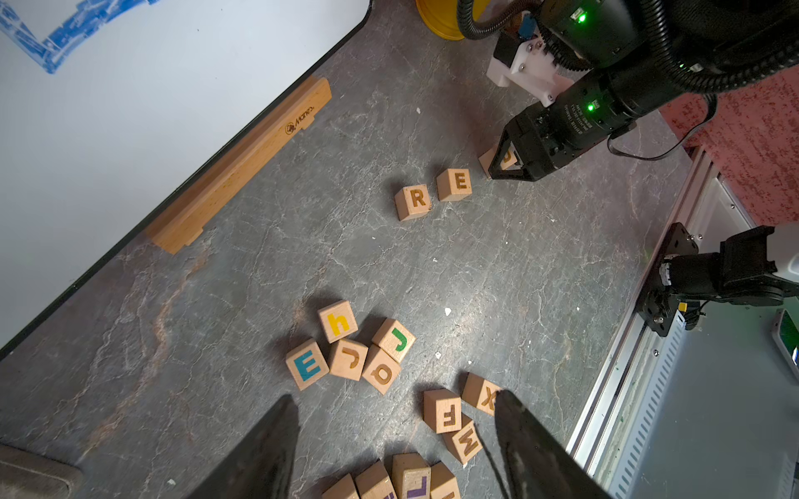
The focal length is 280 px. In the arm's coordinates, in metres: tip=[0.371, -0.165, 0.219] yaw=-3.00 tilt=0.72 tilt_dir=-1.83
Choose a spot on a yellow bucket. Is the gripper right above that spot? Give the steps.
Yellow bucket: at (434, 18)
Going straight down, the gripper lands at: (335, 340)
Gap right in the picture ≈ 0.118 m
Gap up in the picture ≈ 0.381 m
Picture right, in the arm's axes = (cos(yaw), sin(yaw)) = (cos(-3.00), sin(-3.00)) = (-0.990, -0.141)
Picture up, in the arm's axes = (-sin(yaw), cos(yaw)) = (0.141, -0.990)
Move = gap right · picture right + gap up · picture up = 0.118 · (-0.990, -0.141) + 0.381 · (0.141, -0.990) = (-0.063, -0.394) m
Target = tip + move = (0.371, -0.165) + (-0.063, -0.394) = (0.308, -0.559) m
Distance to move = √((-0.063)² + (-0.394)²) = 0.399 m
Lined up (within 0.02 m)? 0.399 ≥ 0.02, so no
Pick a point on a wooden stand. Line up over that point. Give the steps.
Wooden stand: at (173, 231)
Going straight down, the gripper lands at: (335, 340)
Gap right in the picture ≈ -0.123 m
Gap up in the picture ≈ 0.081 m
Picture right, in the arm's axes = (cos(yaw), sin(yaw)) = (cos(-3.00), sin(-3.00)) = (-0.990, -0.141)
Picture up, in the arm's axes = (-sin(yaw), cos(yaw)) = (0.141, -0.990)
Move = gap right · picture right + gap up · picture up = -0.123 · (-0.990, -0.141) + 0.081 · (0.141, -0.990) = (0.133, -0.063) m
Target = tip + move = (0.371, -0.165) + (0.133, -0.063) = (0.504, -0.228) m
Distance to move = √(0.133² + (-0.063)²) = 0.147 m
Lined up before moving (within 0.02 m)? 0.147 ≥ 0.02, so no
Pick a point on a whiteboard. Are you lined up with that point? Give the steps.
Whiteboard: at (134, 84)
Going straight down, the gripper lands at: (335, 340)
Gap right in the picture ≈ -0.130 m
Gap up in the picture ≈ 0.150 m
Picture right, in the arm's axes = (cos(yaw), sin(yaw)) = (cos(-3.00), sin(-3.00)) = (-0.990, -0.141)
Picture up, in the arm's axes = (-sin(yaw), cos(yaw)) = (0.141, -0.990)
Move = gap right · picture right + gap up · picture up = -0.130 · (-0.990, -0.141) + 0.150 · (0.141, -0.990) = (0.150, -0.130) m
Target = tip + move = (0.371, -0.165) + (0.150, -0.130) = (0.521, -0.295) m
Distance to move = √(0.150² + (-0.130)²) = 0.198 m
Lined up (within 0.02 m)? 0.198 ≥ 0.02, so no
